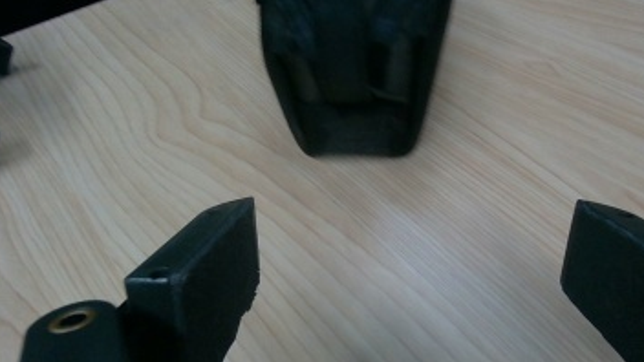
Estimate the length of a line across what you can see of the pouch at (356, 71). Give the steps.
Actual size ≈ 6.9 cm
Edges: (268, 71), (436, 71)
Apparent size = 436 − 268 = 168 px
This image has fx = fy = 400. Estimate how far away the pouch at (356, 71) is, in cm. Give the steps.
Depth = focal length × actual size / apparent size = 400 × 6.9 / 168 = 16.4 cm
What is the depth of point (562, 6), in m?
0.27
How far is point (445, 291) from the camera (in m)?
0.15
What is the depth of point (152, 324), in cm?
6.3
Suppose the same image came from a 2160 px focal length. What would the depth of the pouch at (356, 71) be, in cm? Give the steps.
Depth = focal length × actual size / apparent size = 2160 × 6.9 / 168 = 88.7 cm
